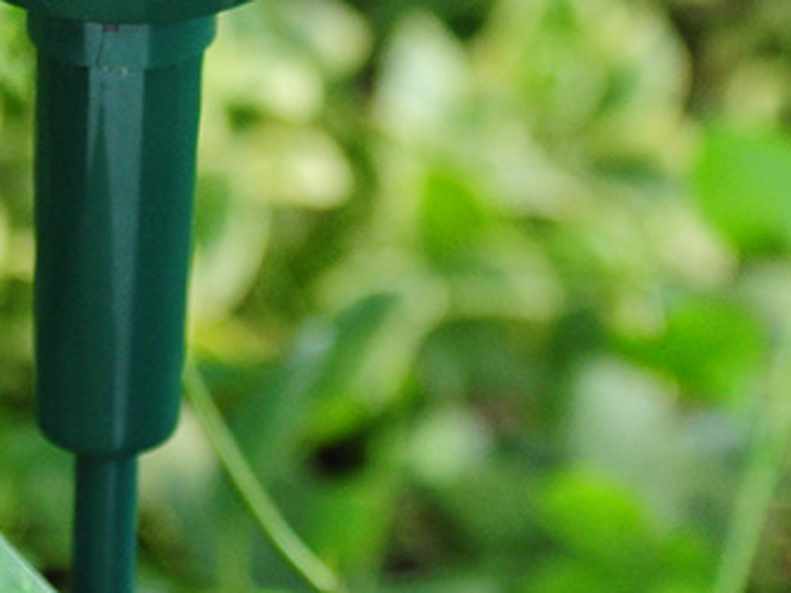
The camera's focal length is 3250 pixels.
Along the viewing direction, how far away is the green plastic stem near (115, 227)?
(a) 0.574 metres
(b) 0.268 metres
(a) 0.574 metres
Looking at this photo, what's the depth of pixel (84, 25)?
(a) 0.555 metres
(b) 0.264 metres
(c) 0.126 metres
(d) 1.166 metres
(a) 0.555 metres
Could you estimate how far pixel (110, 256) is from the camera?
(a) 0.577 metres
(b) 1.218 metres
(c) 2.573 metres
(a) 0.577 metres
